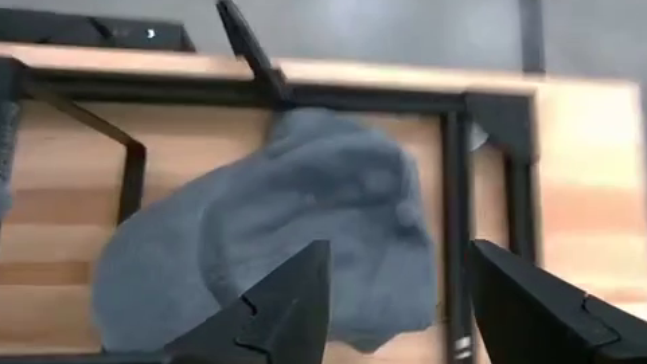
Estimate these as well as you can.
So how far away from us is the spot located at [284, 242] in this picture, in cm? Return JSON.
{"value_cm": 30.1}
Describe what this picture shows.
A crumpled grey-blue piece of fabric lies on a light wooden surface among black frame bars, with two dark gripper fingers at the bottom of the view.
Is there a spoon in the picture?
No, there is no spoon in view.
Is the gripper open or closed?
It is open.
Check whether the distance from the camera to the spot at [431, 331] is below 50 centimetres. Return JSON.
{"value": true}
what is distance of the spot at [378, 136] to the camera
(Unit: cm) Return JSON.
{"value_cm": 32.1}
Along the viewing direction, how far away is the spot at [527, 92], in cm? Return JSON.
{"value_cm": 36.3}
